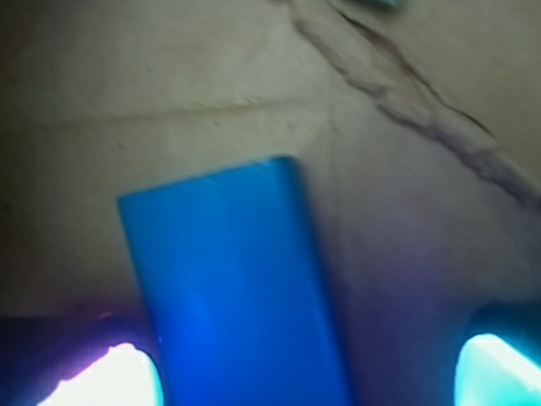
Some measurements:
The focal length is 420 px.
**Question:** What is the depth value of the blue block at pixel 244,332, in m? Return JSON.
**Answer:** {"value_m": 0.08}

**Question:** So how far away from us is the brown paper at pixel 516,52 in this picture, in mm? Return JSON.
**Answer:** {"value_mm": 78}

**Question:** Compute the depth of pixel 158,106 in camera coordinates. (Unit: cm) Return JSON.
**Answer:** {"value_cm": 9}

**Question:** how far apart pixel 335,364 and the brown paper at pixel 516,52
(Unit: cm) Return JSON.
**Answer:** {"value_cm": 7}

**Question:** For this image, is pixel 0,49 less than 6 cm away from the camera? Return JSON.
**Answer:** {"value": false}

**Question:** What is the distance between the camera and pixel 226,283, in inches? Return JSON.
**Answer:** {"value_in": 3}

